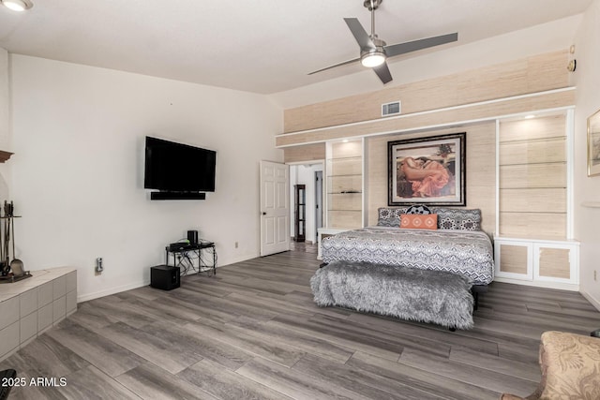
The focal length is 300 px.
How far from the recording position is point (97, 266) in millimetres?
3949

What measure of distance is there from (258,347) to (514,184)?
4.60m

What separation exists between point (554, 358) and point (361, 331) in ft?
6.15

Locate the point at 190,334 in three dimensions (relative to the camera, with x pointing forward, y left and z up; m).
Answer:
(2.84, 1.03, -1.28)

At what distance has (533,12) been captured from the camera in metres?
3.51

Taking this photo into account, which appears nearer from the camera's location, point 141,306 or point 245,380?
point 245,380

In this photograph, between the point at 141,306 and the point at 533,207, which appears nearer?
the point at 141,306

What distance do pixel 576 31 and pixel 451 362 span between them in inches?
180

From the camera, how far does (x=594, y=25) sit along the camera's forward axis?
3.35m

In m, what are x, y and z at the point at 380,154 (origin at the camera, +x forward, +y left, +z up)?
(5.97, -1.60, 0.91)

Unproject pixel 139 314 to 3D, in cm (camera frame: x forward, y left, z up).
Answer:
(336, 180, -128)

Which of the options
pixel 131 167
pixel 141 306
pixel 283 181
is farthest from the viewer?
pixel 283 181

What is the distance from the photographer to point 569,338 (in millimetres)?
1185

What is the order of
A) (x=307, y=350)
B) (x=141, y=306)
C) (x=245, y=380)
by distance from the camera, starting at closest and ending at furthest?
(x=245, y=380), (x=307, y=350), (x=141, y=306)

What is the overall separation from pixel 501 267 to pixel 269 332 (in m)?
3.67

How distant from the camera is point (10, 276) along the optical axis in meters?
2.97

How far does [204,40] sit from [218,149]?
2.19 m

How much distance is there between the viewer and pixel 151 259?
4555 millimetres

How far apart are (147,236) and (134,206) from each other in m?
0.49

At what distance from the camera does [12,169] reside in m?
3.33

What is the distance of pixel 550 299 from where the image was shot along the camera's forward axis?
3.69 m

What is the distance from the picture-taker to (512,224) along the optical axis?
4777 millimetres

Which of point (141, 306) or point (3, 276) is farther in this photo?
point (141, 306)
